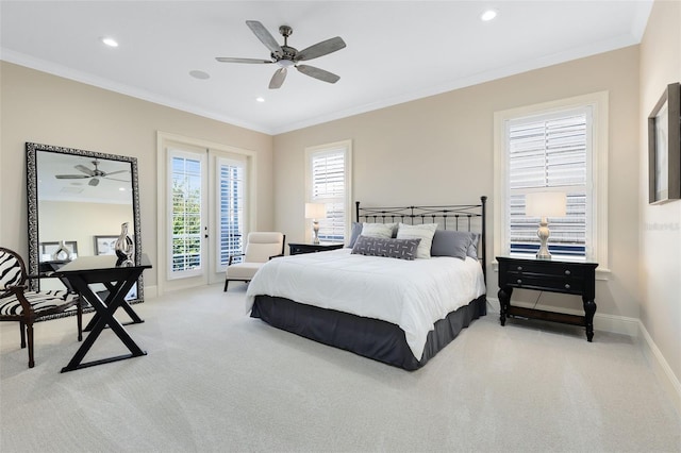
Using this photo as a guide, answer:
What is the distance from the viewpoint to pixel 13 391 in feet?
7.04

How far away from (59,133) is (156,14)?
2.17 metres

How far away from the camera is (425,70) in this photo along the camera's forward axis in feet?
13.1

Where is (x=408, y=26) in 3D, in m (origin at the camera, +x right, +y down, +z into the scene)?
(0.64, -1.90, 3.08)

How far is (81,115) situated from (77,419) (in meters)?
3.79

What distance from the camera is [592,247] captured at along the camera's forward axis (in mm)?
3396

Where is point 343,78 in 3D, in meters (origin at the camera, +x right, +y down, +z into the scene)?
(0.03, -1.93, 4.22)

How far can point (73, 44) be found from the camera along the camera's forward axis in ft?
11.1

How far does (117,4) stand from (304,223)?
13.0ft

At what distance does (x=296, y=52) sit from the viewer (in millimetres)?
2963

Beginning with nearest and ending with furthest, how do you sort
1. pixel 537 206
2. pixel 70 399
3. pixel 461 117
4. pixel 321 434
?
pixel 321 434
pixel 70 399
pixel 537 206
pixel 461 117

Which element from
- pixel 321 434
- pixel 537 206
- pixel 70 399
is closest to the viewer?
pixel 321 434

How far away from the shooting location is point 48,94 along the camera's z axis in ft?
12.6

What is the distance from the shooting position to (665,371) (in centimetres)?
221

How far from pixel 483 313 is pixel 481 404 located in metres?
2.04

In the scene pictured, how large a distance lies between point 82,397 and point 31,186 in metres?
2.87

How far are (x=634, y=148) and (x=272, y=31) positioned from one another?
12.2ft

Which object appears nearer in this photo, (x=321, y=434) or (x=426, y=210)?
(x=321, y=434)

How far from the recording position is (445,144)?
4.36 m

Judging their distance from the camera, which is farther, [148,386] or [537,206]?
[537,206]

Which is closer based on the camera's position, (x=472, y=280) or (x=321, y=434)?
(x=321, y=434)

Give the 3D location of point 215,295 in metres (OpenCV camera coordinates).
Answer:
(-1.88, 1.03, 4.90)

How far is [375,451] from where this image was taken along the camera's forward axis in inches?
63.2
